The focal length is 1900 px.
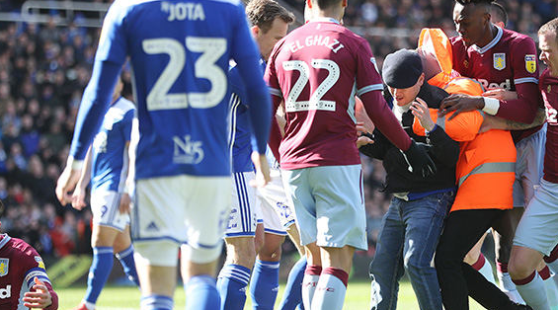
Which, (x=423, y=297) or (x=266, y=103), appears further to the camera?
(x=423, y=297)

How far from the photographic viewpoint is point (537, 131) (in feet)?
46.6

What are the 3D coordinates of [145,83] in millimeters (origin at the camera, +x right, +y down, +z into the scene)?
(-598, -321, 8549)

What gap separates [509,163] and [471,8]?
1137mm

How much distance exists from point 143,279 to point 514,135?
6.09 metres

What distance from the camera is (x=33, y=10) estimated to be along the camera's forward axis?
4708cm

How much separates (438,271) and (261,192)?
7.26ft

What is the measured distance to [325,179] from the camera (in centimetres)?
1115

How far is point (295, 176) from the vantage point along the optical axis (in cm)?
1144

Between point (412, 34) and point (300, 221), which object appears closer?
point (300, 221)

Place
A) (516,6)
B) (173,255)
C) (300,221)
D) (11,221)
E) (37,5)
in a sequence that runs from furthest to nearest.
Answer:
1. (516,6)
2. (37,5)
3. (11,221)
4. (300,221)
5. (173,255)

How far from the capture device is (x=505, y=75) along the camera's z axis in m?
13.5

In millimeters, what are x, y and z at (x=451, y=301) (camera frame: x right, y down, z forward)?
(1155, 980, 12664)

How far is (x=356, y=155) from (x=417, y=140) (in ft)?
6.18

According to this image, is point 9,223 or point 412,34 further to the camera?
point 412,34

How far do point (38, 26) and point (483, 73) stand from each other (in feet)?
104

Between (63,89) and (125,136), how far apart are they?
23548mm

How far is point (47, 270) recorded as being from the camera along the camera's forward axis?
3572 cm

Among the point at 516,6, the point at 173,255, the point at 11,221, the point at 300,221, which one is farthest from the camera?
the point at 516,6

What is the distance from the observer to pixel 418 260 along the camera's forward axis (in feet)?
41.3

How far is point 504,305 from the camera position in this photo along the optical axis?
13030mm

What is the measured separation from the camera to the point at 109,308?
24521 millimetres

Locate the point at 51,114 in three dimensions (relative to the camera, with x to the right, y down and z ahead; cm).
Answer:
(-490, -88, 4115)
